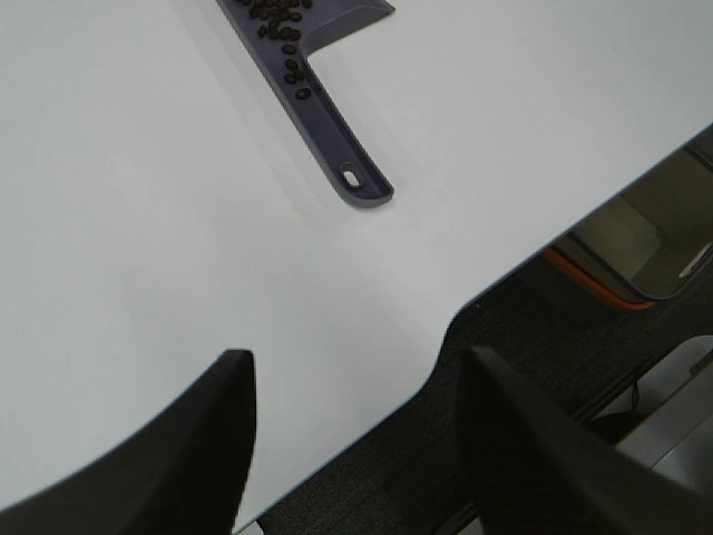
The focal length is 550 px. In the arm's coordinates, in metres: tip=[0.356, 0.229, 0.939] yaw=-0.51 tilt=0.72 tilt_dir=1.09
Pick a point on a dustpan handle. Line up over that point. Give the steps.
Dustpan handle: at (351, 180)
Where the gripper would land: (354, 425)
Error right in the image ≈ -0.003 m
Error up in the image ≈ 0.162 m
Image right, in the arm's axes = (cos(yaw), sin(yaw)) = (cos(-0.51), sin(-0.51)) = (0.873, -0.488)
Image up, in the arm's axes = (-sin(yaw), cos(yaw)) = (0.488, 0.873)
Move = error right × image right + error up × image up = -0.003 × (0.873, -0.488) + 0.162 × (0.488, 0.873) = (0.076, 0.143) m
New position = tip + move = (0.356, 0.229) + (0.076, 0.143) = (0.432, 0.372) m
Distance to move = √(0.076² + 0.143²) = 0.162 m
Lined up already (within 0.02 m)? 0.162 ≥ 0.02, so no
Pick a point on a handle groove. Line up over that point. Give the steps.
Handle groove: at (295, 76)
Where the gripper would land: (354, 425)
Error right in the image ≈ -0.046 m
Error up in the image ≈ 0.248 m
Image right, in the arm's axes = (cos(yaw), sin(yaw)) = (cos(-0.51), sin(-0.51)) = (0.873, -0.488)
Image up, in the arm's axes = (-sin(yaw), cos(yaw)) = (0.488, 0.873)
Move = error right × image right + error up × image up = -0.046 × (0.873, -0.488) + 0.248 × (0.488, 0.873) = (0.081, 0.239) m
New position = tip + move = (0.356, 0.229) + (0.081, 0.239) = (0.437, 0.468) m
Distance to move = √(0.081² + 0.239²) = 0.252 m
Lined up already (within 0.02 m)? 0.252 ≥ 0.02, so no
